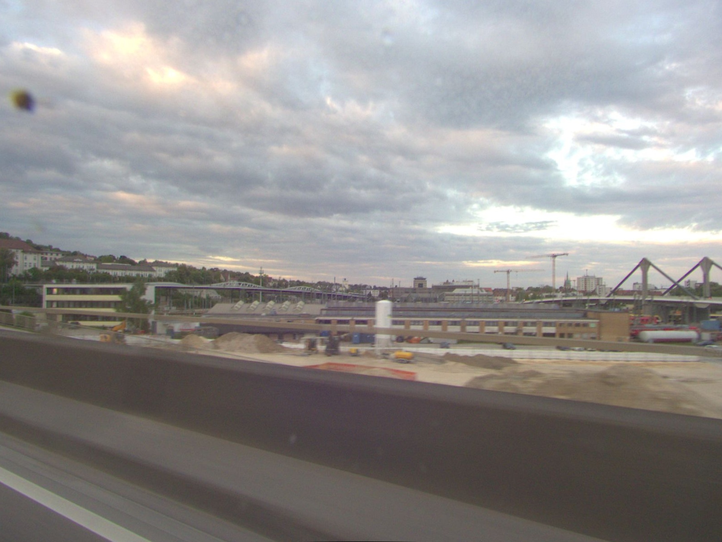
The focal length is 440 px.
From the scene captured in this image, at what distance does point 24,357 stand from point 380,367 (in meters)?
51.6

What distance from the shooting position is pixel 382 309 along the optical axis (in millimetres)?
74824

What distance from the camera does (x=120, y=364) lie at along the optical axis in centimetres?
473

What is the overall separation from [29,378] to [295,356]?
67.2 metres

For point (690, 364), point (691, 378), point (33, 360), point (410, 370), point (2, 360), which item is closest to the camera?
point (33, 360)

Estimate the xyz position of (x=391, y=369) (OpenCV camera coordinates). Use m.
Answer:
(3.89, 12.01, 56.00)

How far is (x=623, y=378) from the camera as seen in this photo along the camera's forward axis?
125ft

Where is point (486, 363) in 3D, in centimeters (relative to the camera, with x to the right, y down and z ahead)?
(2092, 1473, 7344)

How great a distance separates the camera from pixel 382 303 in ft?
246

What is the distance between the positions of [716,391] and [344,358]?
1895 inches

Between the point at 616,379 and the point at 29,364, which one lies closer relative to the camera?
the point at 29,364

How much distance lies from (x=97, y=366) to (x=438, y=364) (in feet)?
214

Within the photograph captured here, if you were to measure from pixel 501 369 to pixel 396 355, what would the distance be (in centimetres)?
1876

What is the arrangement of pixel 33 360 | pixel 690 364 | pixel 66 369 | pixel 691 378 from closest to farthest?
pixel 66 369 < pixel 33 360 < pixel 691 378 < pixel 690 364

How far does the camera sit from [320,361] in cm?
6628

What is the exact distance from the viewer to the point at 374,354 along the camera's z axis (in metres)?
73.8

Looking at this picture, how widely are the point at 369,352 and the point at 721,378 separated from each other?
5328cm

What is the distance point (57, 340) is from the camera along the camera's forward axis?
567 centimetres

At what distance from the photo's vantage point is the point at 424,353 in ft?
244

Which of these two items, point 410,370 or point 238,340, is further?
point 238,340

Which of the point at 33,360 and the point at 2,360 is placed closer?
the point at 33,360

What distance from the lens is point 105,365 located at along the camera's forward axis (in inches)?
191

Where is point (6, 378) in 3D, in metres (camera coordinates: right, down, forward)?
(-4.84, 1.41, 6.00)
